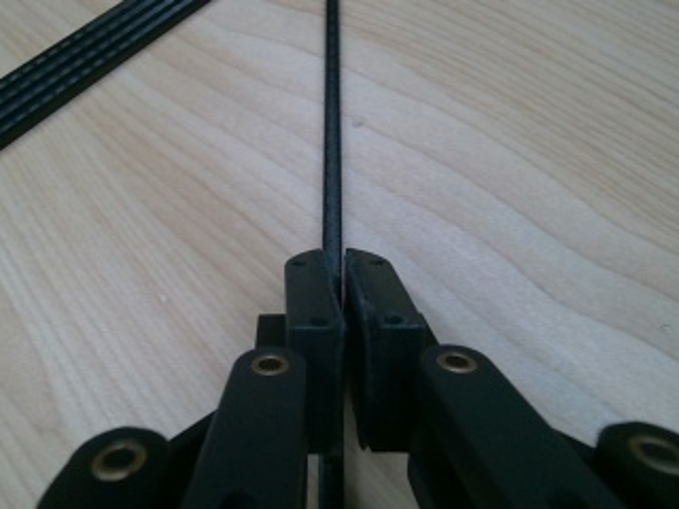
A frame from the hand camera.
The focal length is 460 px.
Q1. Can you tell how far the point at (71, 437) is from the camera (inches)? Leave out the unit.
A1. 4.0

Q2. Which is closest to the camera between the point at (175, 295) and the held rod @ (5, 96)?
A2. point at (175, 295)

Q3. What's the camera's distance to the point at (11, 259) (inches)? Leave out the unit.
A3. 4.6

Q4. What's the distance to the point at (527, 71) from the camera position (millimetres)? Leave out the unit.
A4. 144

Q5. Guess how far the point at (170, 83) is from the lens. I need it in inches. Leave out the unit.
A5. 5.5

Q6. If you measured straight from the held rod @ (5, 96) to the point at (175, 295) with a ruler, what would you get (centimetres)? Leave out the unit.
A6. 9.0

